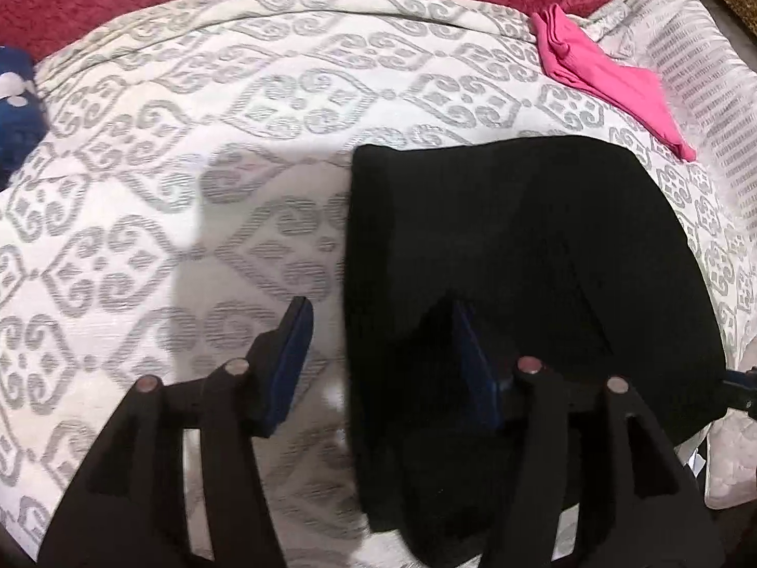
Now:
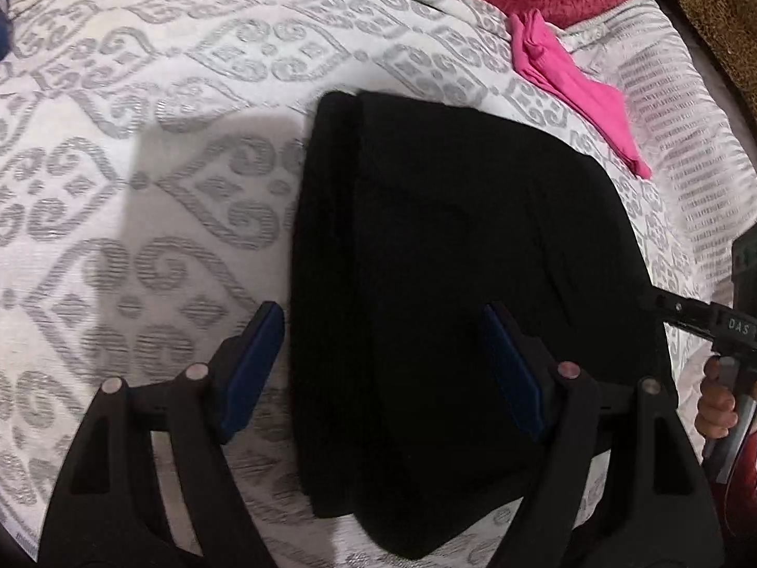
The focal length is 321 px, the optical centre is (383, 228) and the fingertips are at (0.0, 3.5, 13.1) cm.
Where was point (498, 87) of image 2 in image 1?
[530, 98]
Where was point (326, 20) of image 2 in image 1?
[349, 63]
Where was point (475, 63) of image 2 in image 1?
[503, 77]
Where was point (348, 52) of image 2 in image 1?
[375, 93]
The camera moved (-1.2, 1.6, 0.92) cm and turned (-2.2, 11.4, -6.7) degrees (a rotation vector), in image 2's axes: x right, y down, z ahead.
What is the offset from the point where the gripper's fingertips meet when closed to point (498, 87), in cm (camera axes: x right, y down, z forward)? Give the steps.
Match in image 1: (530, 98)
Lens distortion: too large to triangulate
Estimated depth ≈ 27.3 cm
Right of the camera ≈ 11.0 cm
Down from the camera ≈ -13.6 cm
Offset = (right, down, depth) - fingertips = (11.0, -13.6, 27.3) - (0.0, 3.5, 13.1) = (11.0, -17.1, 14.2) cm
Would the fingertips close on that exact spot? no
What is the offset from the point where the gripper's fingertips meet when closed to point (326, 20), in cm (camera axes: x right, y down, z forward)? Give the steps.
Match in image 1: (349, 63)
Lens distortion: too large to triangulate
Estimated depth ≈ 20.7 cm
Right of the camera ≈ -4.4 cm
Down from the camera ≈ -16.0 cm
Offset = (right, down, depth) - fingertips = (-4.4, -16.0, 20.7) - (0.0, 3.5, 13.1) = (-4.4, -19.5, 7.6) cm
Would the fingertips close on that exact spot? no
